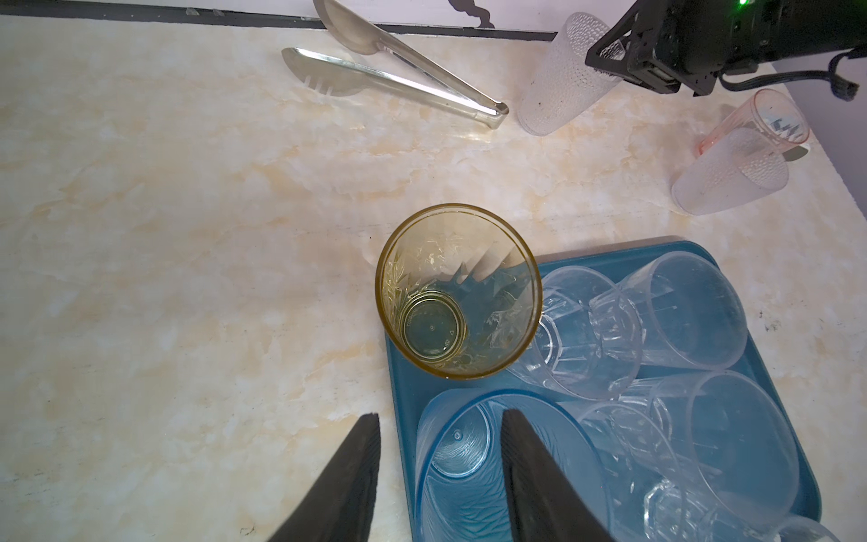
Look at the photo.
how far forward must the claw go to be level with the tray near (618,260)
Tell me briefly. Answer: 232 mm along the approach axis.
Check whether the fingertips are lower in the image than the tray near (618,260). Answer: Yes.
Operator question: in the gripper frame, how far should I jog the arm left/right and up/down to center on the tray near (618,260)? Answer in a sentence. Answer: The gripper should go 198 mm to the right and 62 mm down.
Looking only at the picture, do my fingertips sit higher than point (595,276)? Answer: No.
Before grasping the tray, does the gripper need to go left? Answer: No.
